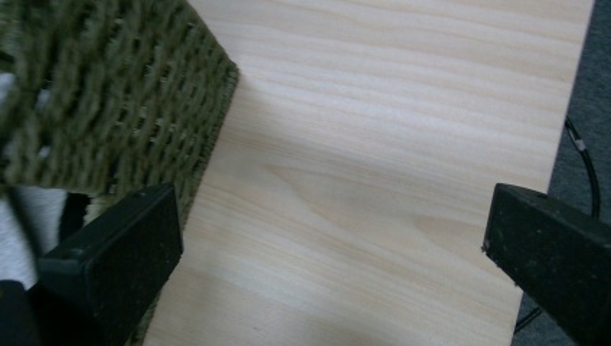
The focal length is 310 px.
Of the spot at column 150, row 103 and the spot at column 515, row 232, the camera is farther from the spot at column 150, row 103.
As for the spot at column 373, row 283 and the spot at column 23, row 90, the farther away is the spot at column 373, row 283.
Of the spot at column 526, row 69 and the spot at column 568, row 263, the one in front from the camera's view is the spot at column 568, row 263.
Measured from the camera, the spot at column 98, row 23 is 0.10 m away.
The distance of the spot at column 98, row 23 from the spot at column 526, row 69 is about 0.20 m.
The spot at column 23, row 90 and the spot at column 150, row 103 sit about 0.05 m from each other.
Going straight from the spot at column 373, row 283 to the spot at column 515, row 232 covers 0.10 m.
